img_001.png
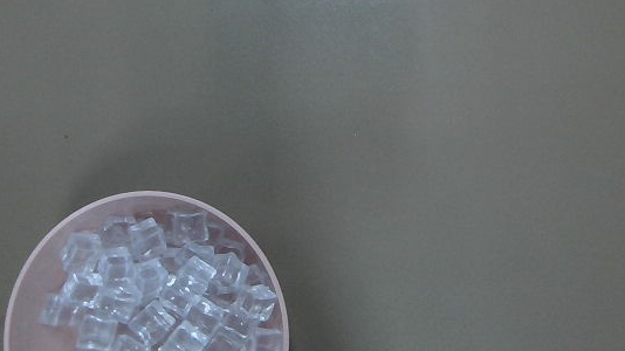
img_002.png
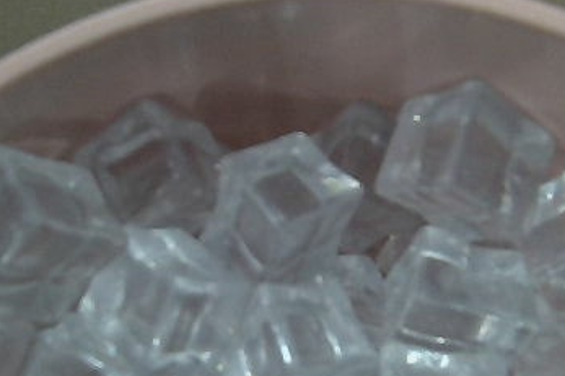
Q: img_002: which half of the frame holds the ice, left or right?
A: right
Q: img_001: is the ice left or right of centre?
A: left
